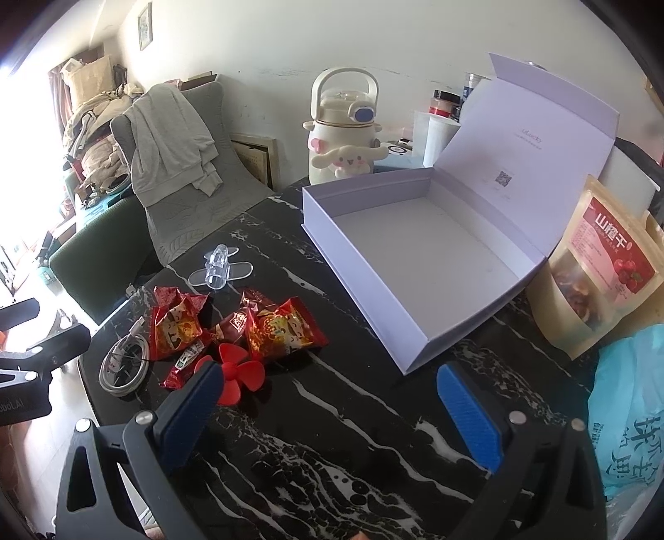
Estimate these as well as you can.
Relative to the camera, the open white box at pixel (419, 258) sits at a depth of 29.1 cm.
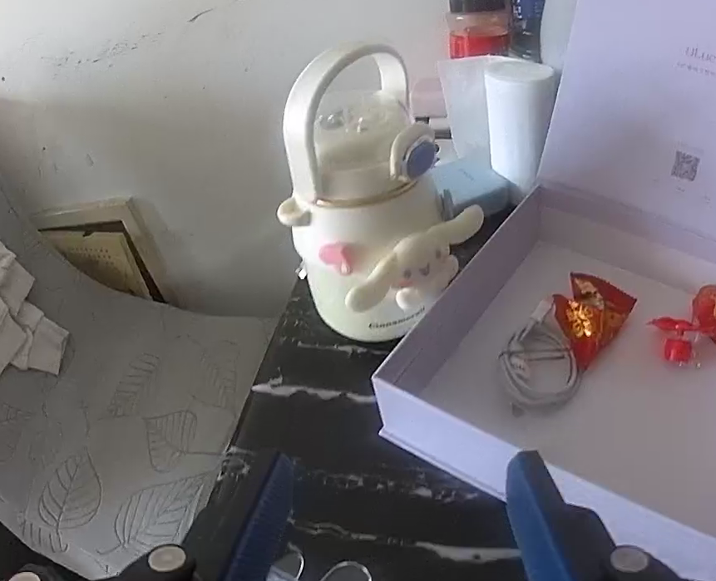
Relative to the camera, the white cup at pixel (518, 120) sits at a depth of 39.6 cm.
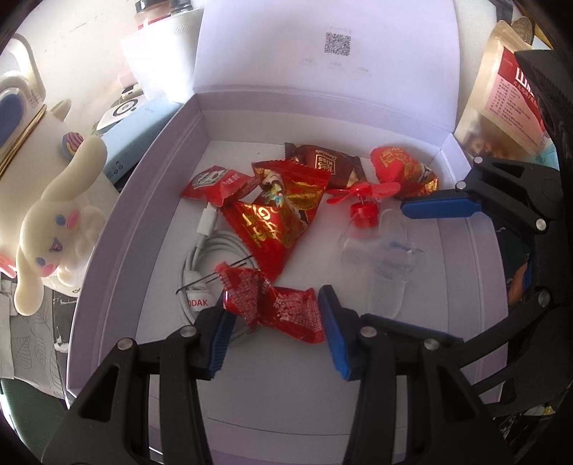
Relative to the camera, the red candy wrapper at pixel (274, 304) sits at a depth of 10.5 cm.
